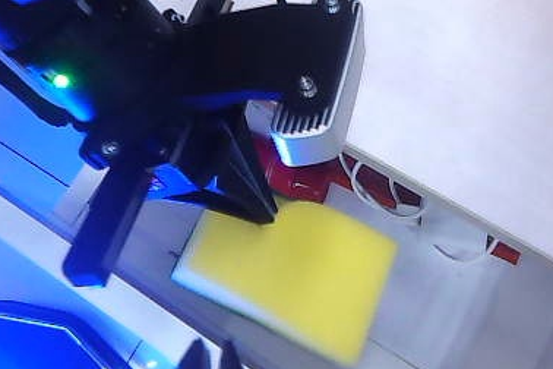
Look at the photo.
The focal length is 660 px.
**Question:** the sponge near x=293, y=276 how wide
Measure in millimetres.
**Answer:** 67mm

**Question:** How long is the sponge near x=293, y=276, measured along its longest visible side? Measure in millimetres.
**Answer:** 107mm

